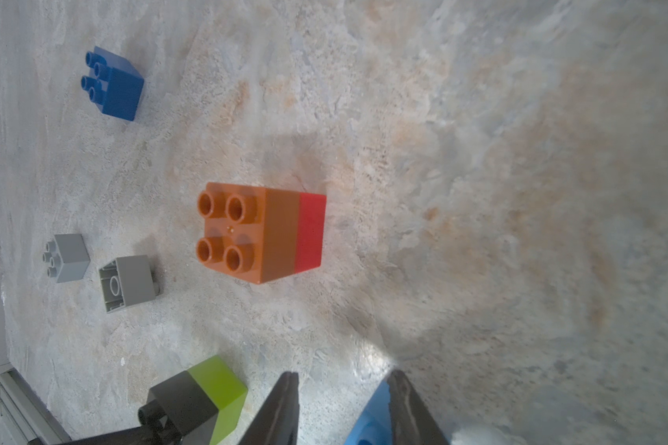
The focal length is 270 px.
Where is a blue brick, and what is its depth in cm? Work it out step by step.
Pixel: (116, 82)
Edge pixels: (102, 113), (118, 55)
Apparent span = √((118 − 102)² + (113 − 55)²) = 60 px
Real span ≈ 4.3 cm
Distance from the camera = focal length × real span / apparent span = 270 × 4.3 / 60 = 19.4 cm
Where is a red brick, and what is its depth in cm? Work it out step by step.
Pixel: (310, 231)
Edge pixels: (307, 269), (313, 194)
Apparent span = √((313 − 307)² + (269 − 194)²) = 75 px
Real span ≈ 3.1 cm
Distance from the camera = focal length × real span / apparent span = 270 × 3.1 / 75 = 11.2 cm
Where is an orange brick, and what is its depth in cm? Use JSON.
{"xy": [236, 231], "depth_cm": 9.8}
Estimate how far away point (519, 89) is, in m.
0.085
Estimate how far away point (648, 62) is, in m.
0.071
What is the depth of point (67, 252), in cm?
25.3
